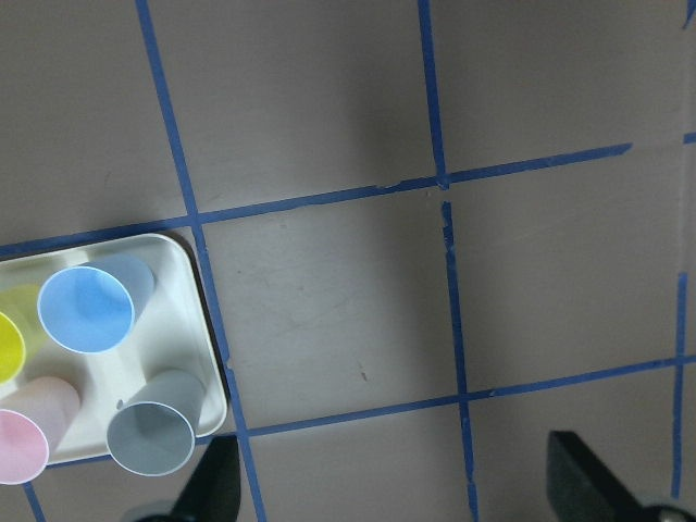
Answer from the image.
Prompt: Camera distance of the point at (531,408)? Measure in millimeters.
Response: Roughly 559 millimeters.

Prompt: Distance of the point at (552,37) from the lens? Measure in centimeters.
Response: Roughly 45.5 centimeters.

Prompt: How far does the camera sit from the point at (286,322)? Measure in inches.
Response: Roughly 20.3 inches.

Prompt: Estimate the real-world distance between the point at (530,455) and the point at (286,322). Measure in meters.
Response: Roughly 0.319 meters.

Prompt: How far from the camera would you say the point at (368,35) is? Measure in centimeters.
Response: Roughly 44.6 centimeters.

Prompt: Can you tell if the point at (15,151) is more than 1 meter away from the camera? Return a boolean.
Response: False

